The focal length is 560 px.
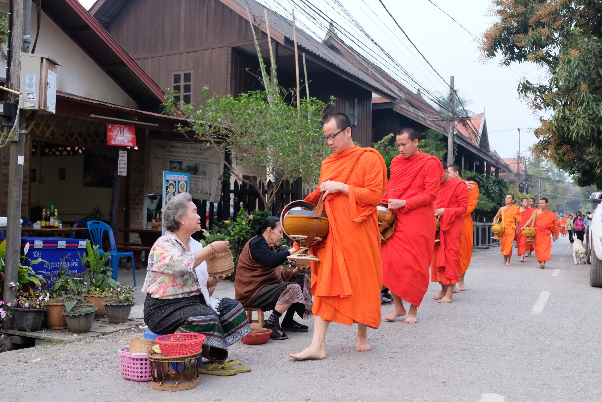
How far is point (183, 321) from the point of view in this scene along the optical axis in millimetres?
3573

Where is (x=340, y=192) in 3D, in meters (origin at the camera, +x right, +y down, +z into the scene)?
(0.30, -0.06, 4.23)

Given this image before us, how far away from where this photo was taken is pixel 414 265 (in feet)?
17.7

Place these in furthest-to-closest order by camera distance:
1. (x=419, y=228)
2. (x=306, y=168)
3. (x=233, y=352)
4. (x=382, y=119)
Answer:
(x=382, y=119), (x=306, y=168), (x=419, y=228), (x=233, y=352)

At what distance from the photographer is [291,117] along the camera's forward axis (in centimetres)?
976

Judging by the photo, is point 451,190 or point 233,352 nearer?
point 233,352

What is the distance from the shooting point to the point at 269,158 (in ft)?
30.8

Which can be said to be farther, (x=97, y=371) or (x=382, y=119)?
(x=382, y=119)

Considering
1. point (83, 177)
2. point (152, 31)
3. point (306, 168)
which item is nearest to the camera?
point (306, 168)

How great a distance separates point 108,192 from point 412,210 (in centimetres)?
869

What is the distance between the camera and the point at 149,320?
3.66 m

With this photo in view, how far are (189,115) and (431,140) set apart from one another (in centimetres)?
1479

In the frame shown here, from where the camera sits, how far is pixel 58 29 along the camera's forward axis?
930 centimetres

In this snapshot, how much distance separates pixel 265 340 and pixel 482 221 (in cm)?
2164

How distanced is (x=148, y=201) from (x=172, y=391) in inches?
377

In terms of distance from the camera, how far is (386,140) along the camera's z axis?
16.2 metres

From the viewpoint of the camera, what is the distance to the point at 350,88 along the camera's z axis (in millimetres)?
18841

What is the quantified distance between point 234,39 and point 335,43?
291 inches

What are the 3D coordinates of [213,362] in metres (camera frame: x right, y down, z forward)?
(-0.59, 1.09, 3.75)

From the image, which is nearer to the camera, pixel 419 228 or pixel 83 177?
pixel 419 228

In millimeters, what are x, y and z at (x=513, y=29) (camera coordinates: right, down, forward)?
(5322, -4277, 13943)

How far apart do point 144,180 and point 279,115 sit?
12.8 ft

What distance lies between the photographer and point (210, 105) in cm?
955
